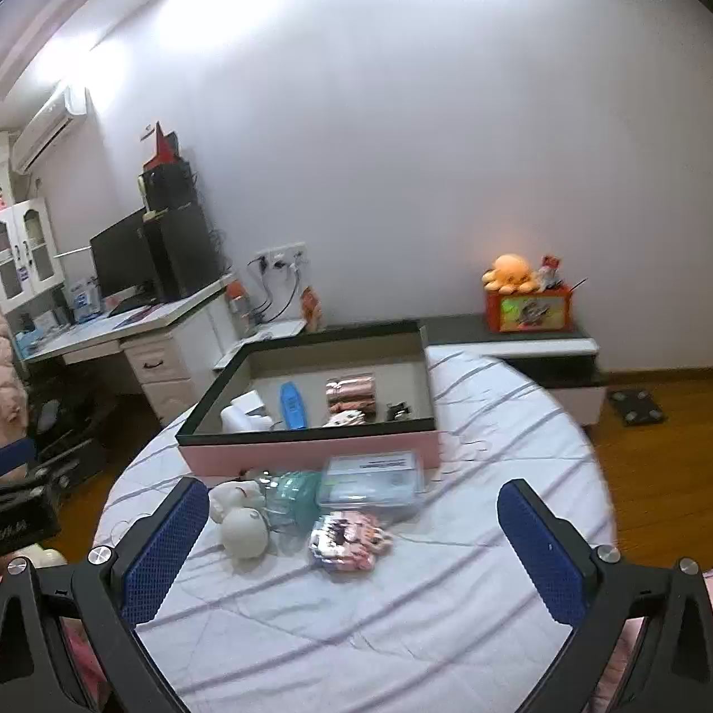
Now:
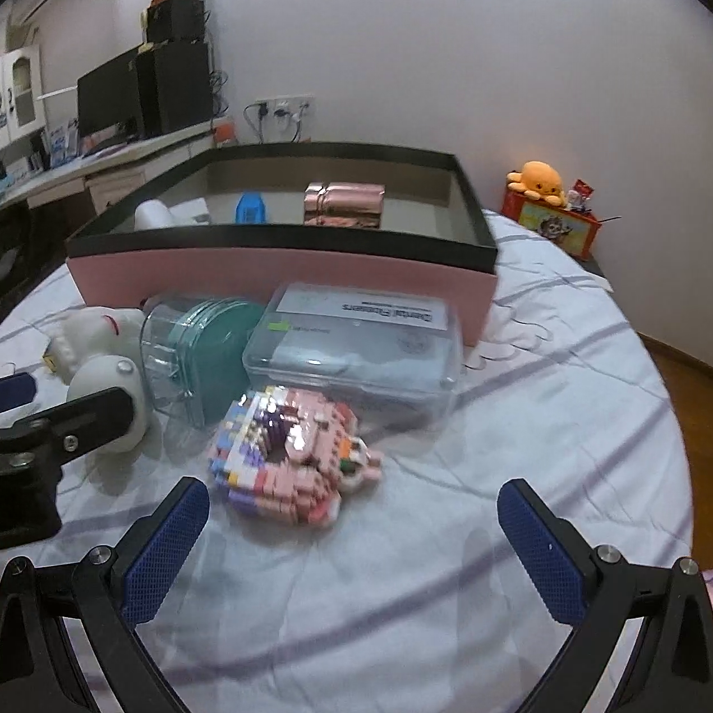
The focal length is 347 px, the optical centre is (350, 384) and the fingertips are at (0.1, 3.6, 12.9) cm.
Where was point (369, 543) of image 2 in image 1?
[390, 573]
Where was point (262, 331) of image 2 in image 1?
[323, 486]
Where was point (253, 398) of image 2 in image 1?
[325, 518]
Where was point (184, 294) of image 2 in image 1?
[271, 469]
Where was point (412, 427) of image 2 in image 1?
[405, 518]
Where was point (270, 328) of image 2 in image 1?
[326, 484]
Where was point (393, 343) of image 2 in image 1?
[387, 481]
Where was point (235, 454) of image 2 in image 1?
[322, 544]
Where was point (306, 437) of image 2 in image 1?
[353, 531]
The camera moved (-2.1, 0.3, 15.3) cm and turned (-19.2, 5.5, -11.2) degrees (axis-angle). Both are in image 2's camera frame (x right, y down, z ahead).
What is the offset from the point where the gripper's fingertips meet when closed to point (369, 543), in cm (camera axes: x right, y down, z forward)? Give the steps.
Same point in image 1: (390, 573)
Lens distortion: too large to triangulate
Depth ≈ 11.4 cm
Right of the camera ≈ 0.7 cm
Down from the camera ≈ 5.7 cm
From the fingertips = (right, down, depth) - fingertips = (0.7, 5.7, 11.4) - (0.1, 3.6, 12.9) = (0.6, 2.1, -1.5) cm
Between the fingers? maybe
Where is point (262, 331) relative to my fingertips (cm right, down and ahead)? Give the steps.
Same point in image 1: (323, 486)
Lens distortion: too large to triangulate
Depth ≈ 14.3 cm
Right of the camera = (x - centre x) × depth / focal length = (262 - 350) × 14.3 / 347 = -3.6 cm
Down from the camera = (y - centre y) × depth / focal length = (331 - 384) × 14.3 / 347 = -2.2 cm
From the fingertips = (right, down, depth) - fingertips = (-3.6, -2.2, 14.3) - (0.1, 3.6, 12.9) = (-3.7, -5.8, 1.4) cm
Between the fingers? no
